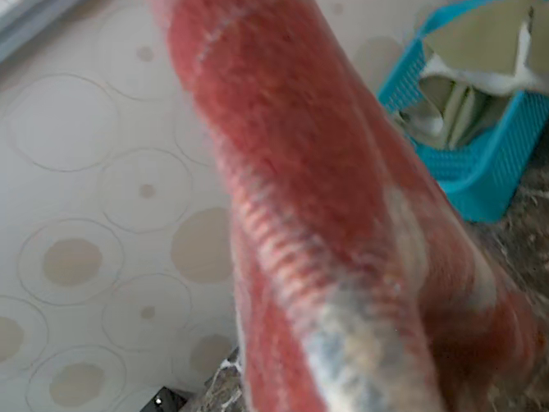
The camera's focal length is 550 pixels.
Prompt: Please report the distance between the lens and the olive skirt at (543, 42).
a) 280 millimetres
b) 568 millimetres
Response: b

Prompt: Please report the distance between the lens and the teal basket at (492, 177).
a) 281 millimetres
b) 582 millimetres
c) 136 millimetres
Response: b

Prompt: Please report the distance between the lens and pixel (180, 132).
a) 782 millimetres
b) 414 millimetres
Response: a

Prompt: Please report the distance between the lens and pixel (117, 274).
a) 546 millimetres
b) 812 millimetres
Response: b

Prompt: Please report the distance between the lens and pixel (102, 254).
a) 800 millimetres
b) 1612 millimetres
Response: a

Prompt: Please report the distance between the lens and pixel (83, 144).
a) 753 millimetres
b) 1509 millimetres
Response: a

Prompt: Compute the norm of the vector from the teal basket at (492, 177) to pixel (102, 254).
a) 489 millimetres
b) 720 millimetres
Response: a

Prompt: Tell me the distance from the viewpoint to pixel (104, 190).
a) 183 millimetres
b) 89 millimetres
c) 775 millimetres
d) 377 millimetres
Response: c

